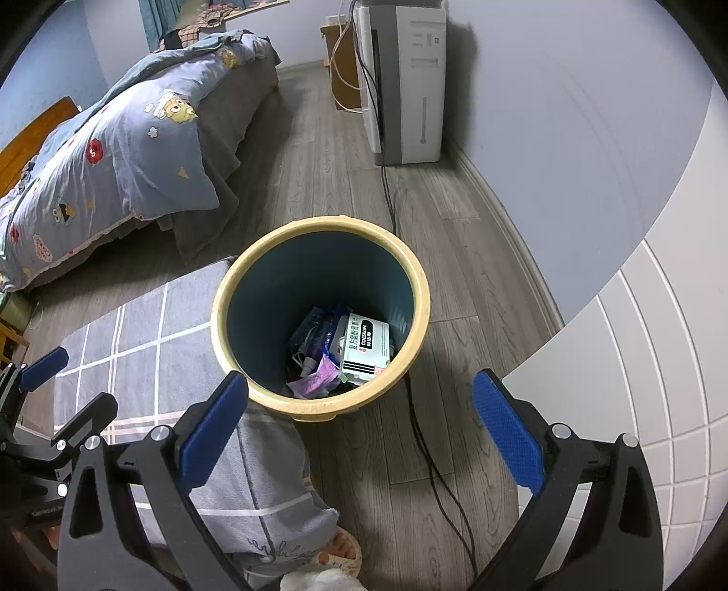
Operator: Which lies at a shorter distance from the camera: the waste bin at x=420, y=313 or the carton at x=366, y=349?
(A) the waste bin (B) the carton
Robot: A
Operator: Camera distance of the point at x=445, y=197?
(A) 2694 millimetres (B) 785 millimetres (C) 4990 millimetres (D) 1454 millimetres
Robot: B
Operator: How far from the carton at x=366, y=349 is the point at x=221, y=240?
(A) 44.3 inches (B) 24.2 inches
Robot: B
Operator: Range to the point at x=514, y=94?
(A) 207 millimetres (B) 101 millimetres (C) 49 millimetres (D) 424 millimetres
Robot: D
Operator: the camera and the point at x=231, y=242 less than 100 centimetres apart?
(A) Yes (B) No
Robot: A
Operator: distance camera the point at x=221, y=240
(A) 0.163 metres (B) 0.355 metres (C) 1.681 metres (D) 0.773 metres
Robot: D
